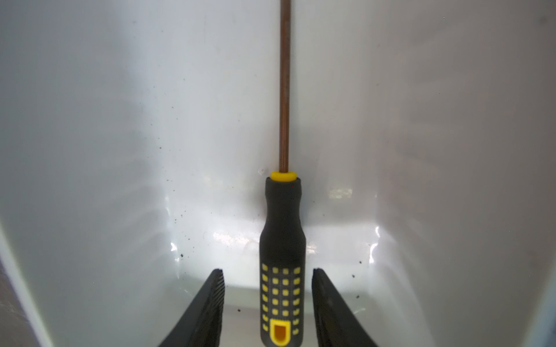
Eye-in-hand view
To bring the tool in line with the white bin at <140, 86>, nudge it left.
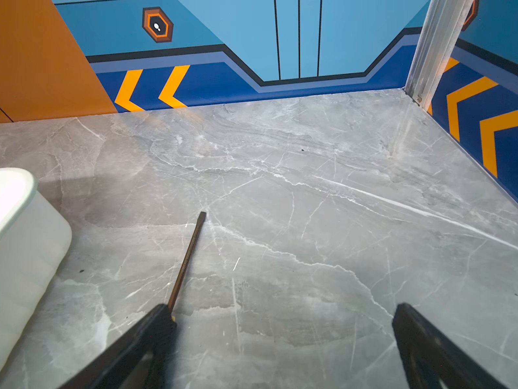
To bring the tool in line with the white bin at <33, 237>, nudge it left.
